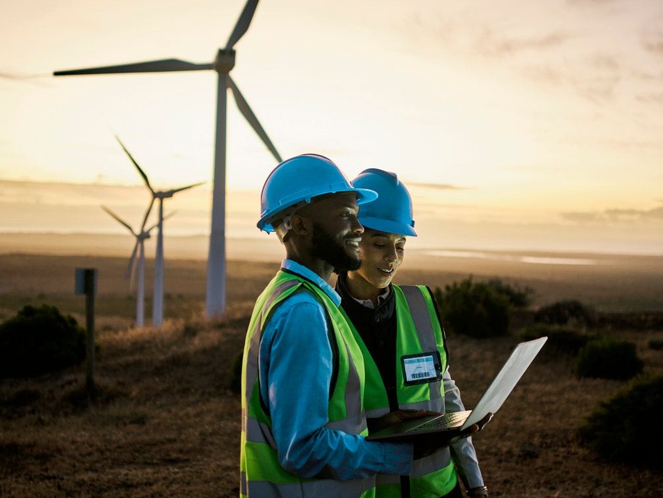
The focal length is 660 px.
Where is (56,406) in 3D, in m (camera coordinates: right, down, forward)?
(-4.93, 2.81, 12.10)

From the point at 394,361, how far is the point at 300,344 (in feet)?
3.47

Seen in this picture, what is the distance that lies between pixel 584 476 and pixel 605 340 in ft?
23.0

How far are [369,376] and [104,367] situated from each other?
14.1 metres

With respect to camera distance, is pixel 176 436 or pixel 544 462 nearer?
pixel 544 462

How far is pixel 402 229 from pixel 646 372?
11382 millimetres

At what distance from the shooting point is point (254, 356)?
7.40 feet

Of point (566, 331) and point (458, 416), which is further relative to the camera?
point (566, 331)

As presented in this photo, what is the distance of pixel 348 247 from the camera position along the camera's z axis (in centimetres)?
245

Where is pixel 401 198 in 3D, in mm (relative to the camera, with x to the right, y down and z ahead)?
(356, -255, 3340)

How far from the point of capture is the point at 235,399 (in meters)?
12.1

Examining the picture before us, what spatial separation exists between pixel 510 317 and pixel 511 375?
1878 cm

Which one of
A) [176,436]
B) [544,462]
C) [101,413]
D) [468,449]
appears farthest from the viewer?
[101,413]

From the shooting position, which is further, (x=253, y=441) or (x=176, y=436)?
(x=176, y=436)

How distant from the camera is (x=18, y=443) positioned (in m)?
9.25

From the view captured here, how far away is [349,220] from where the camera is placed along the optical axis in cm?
246

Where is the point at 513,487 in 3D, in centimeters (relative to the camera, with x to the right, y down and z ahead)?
(198, 257, 724)

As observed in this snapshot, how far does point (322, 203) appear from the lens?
244 cm

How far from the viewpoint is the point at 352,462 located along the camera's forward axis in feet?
6.96

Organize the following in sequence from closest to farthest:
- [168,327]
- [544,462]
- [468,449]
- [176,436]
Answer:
[468,449] < [544,462] < [176,436] < [168,327]

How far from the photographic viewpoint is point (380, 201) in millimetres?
3298

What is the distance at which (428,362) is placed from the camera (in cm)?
312

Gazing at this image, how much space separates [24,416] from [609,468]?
9329 millimetres
